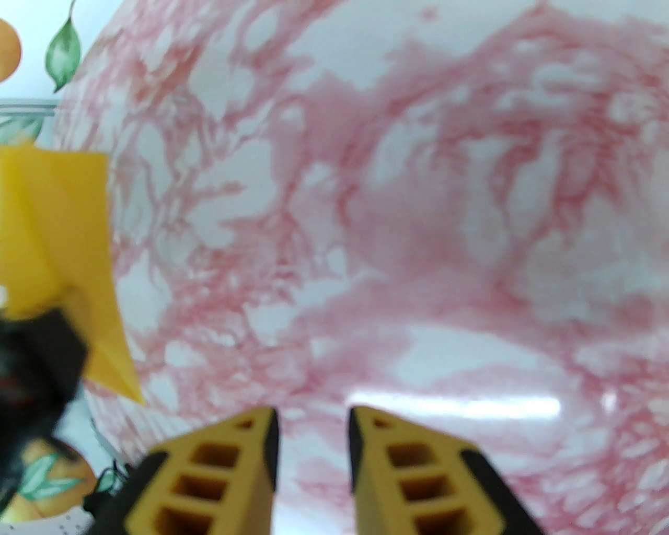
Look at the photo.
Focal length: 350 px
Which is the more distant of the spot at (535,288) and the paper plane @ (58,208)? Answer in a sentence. Out of the spot at (535,288) and the paper plane @ (58,208), the one further from the camera is the paper plane @ (58,208).
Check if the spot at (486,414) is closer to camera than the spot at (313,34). yes
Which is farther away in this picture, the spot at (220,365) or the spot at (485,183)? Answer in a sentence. Looking at the spot at (220,365) and the spot at (485,183), the one further back is the spot at (220,365).
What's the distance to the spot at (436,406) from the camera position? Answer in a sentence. Relative to the camera, the spot at (436,406) sits at a depth of 140 millimetres.
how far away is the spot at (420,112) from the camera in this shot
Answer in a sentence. The image puts the spot at (420,112) at a depth of 130 millimetres.
